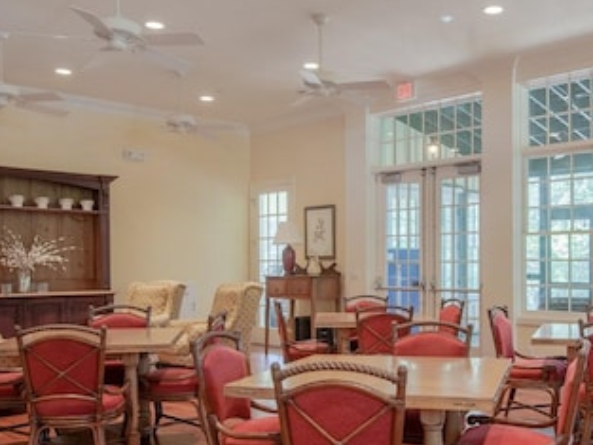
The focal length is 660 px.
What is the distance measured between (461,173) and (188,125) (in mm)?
3063

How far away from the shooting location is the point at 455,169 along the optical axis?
7.67m

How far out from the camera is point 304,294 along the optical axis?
8599mm

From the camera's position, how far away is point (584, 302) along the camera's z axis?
6386 mm

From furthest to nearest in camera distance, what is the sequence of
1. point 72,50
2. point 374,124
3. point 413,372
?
point 374,124
point 72,50
point 413,372

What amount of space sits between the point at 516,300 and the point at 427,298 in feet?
4.26

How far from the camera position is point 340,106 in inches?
354

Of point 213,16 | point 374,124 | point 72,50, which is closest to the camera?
point 213,16

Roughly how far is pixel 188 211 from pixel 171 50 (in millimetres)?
3222

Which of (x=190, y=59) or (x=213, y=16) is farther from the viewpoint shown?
(x=190, y=59)

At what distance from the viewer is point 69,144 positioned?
30.1 feet

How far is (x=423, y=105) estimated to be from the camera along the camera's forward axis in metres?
8.10

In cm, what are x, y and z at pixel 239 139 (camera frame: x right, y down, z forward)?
(-84, -128, 1074)

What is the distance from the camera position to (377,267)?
28.0 feet

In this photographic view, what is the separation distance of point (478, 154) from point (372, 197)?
1.64 metres

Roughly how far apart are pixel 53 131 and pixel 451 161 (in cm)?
505

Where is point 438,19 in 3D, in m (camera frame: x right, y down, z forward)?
(1.29, -1.82, 5.97)

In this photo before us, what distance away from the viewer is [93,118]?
9.40 metres

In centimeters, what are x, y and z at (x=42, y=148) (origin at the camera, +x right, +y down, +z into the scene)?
(-311, -89, 898)

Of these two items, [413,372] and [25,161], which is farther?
[25,161]

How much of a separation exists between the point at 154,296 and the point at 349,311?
2674mm

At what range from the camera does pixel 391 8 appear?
5.76m
